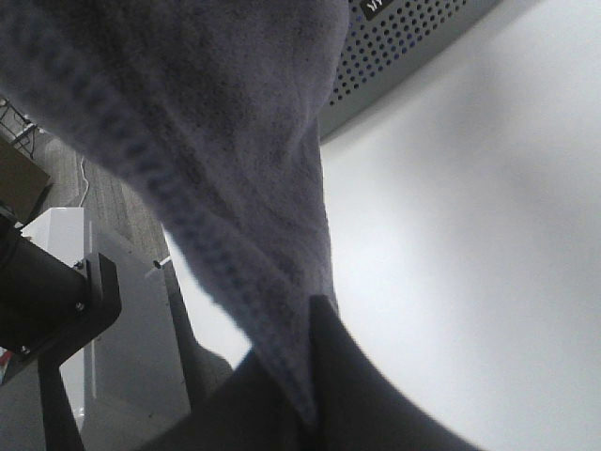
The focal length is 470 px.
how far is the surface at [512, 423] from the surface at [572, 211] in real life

~5.8 inches

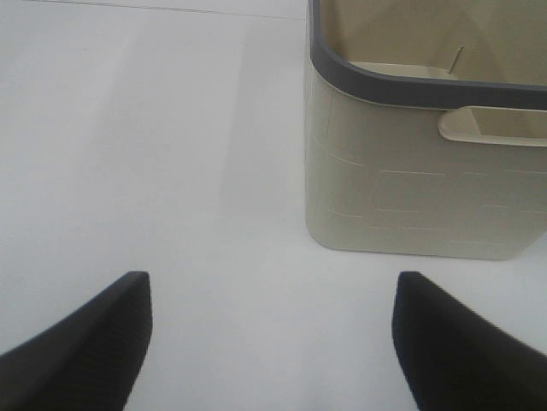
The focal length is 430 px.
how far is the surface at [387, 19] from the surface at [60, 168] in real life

~16.9 inches

